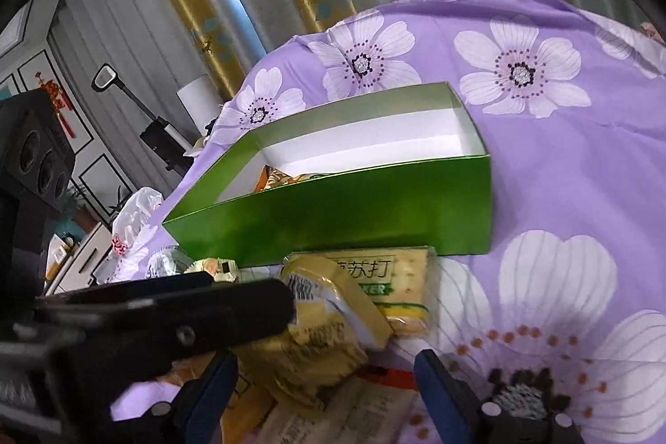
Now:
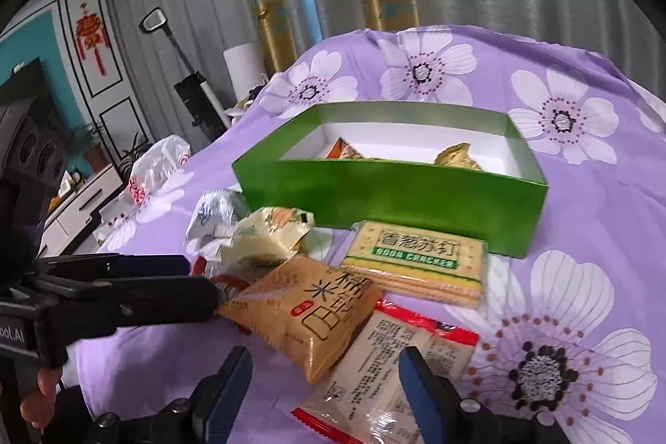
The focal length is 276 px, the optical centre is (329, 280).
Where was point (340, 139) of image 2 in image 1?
[266, 166]
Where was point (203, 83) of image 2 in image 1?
[167, 127]
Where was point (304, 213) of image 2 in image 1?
[225, 262]
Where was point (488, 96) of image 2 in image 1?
[435, 69]
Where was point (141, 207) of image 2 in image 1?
[116, 270]
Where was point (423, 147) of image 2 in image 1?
[367, 144]
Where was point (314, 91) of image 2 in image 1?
[264, 113]
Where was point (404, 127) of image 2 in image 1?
[341, 129]
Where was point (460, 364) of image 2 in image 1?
[396, 417]
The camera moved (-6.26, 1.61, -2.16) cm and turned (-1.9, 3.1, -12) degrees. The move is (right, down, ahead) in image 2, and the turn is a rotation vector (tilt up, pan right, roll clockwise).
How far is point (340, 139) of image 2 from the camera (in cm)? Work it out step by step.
In image 1: (266, 166)
Lens distortion: too large to triangulate
Estimated depth: about 27.0 cm
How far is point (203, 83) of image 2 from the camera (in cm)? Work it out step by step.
In image 1: (167, 127)
Lens distortion: too large to triangulate
Estimated depth: about 99.0 cm
